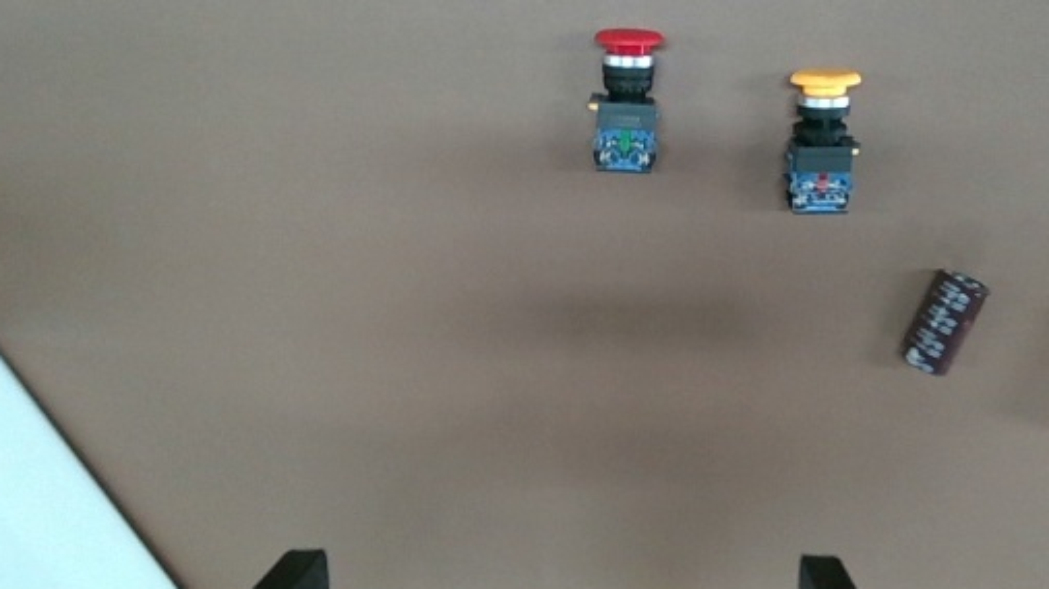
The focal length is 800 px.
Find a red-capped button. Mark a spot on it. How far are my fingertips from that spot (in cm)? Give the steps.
Where the fingertips would meet: pixel (570, 575), depth ≈ 16.4 cm
Red-capped button: pixel (625, 42), depth ≈ 43.6 cm
Ahead = object depth − fingertip depth = 43.6 − 16.4 = 27.2 cm
Right of the fingertips ≈ 1.2 cm
Down from the fingertips ≈ -19.2 cm
Distance = √(ahead² + right² + down²) = √(27.2² + 1.2² + (-19.2)²) = 33.3 cm
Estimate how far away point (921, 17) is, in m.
0.455
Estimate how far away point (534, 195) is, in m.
0.496
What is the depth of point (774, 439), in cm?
54.8
